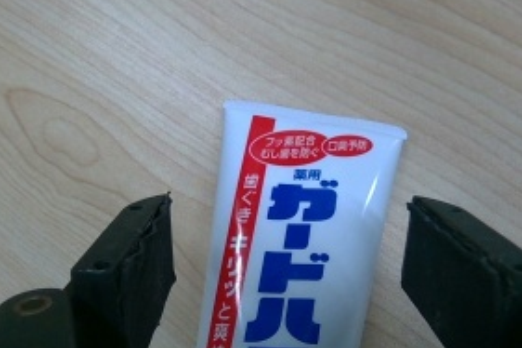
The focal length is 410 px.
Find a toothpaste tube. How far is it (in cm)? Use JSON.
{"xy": [307, 172], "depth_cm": 12.6}
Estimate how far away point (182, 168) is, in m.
0.145
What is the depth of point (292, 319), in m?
0.110
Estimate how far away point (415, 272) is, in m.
0.092
